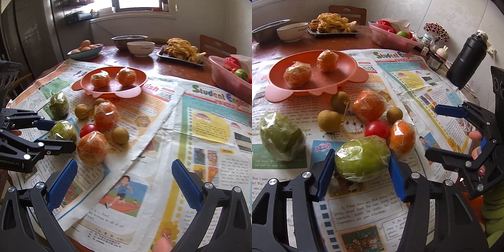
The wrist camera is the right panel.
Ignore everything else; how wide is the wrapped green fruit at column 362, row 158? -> About 5.0 centimeters
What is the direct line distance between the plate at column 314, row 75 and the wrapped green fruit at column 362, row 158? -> About 17.2 centimeters
